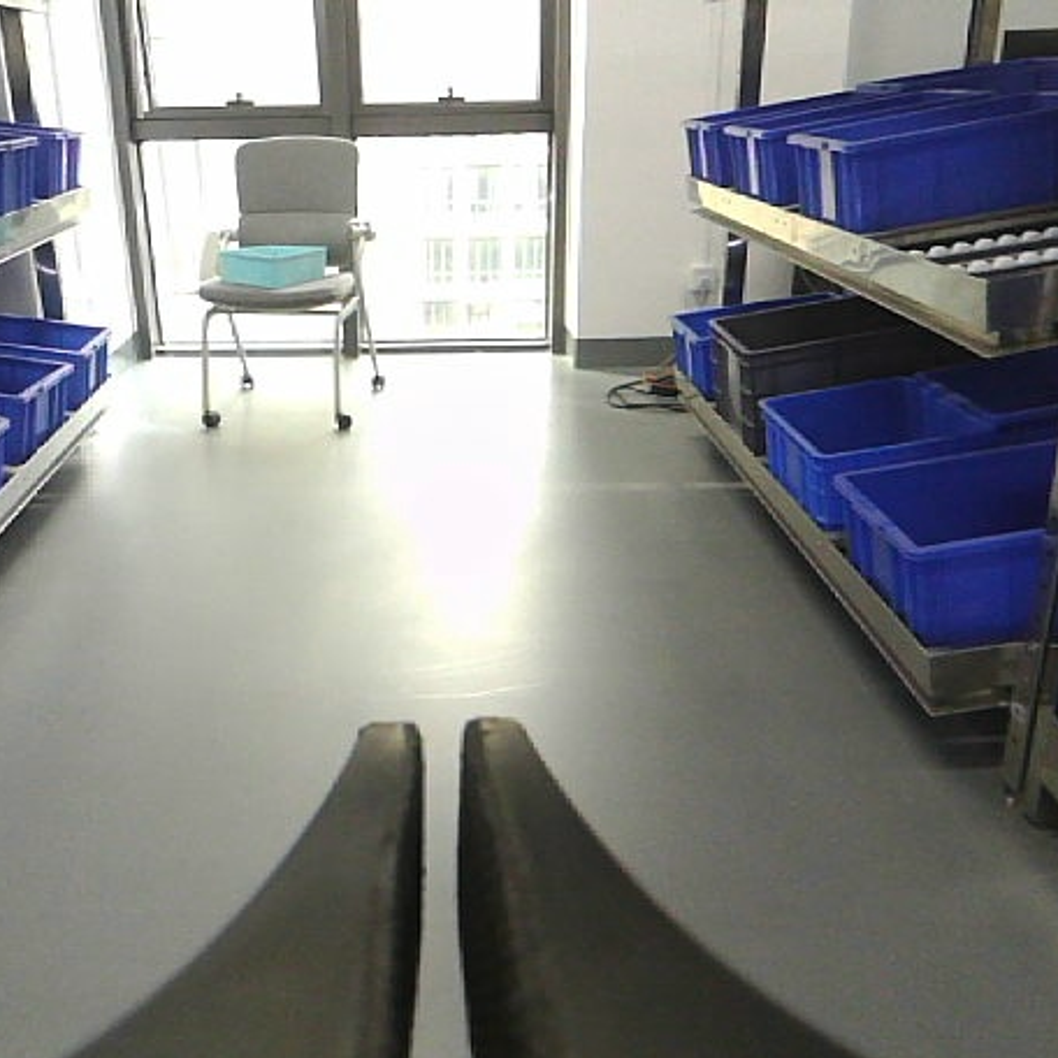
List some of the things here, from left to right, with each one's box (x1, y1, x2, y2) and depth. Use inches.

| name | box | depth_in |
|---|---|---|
| gray office chair | [200, 137, 385, 432] | 157.1 |
| teal box | [218, 246, 327, 288] | 144.8 |
| blue plastic crate | [673, 292, 840, 399] | 122.8 |
| black plastic crate | [712, 297, 974, 455] | 97.9 |
| blue plastic crate | [761, 378, 995, 531] | 97.1 |
| blue plastic crate | [835, 441, 1056, 647] | 65.7 |

